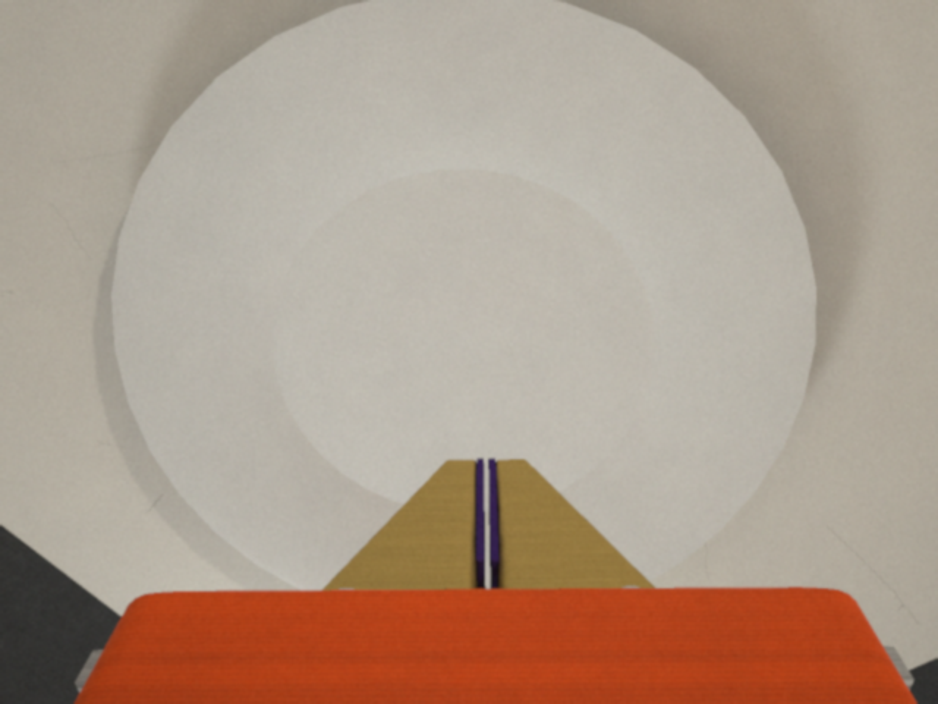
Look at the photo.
The gripper tips — how far from the plate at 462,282? Answer in inches. About 3.9 inches.
After a 8 inches push forward along its pointing axis, is the end effector still shy of the point at 267,211? Reply YES or NO. NO.
remaining end effector advance to the point at 610,275? Answer in inches. About 3.9 inches.
Give me the in-plane correction for aiming the gripper at the point at 610,275. Answer in inches. 1.6 inches right and 0.2 inches up.
The point at 30,201: how far in front of the fingers, along the direction the hand points? Answer in inches. About 4.1 inches.
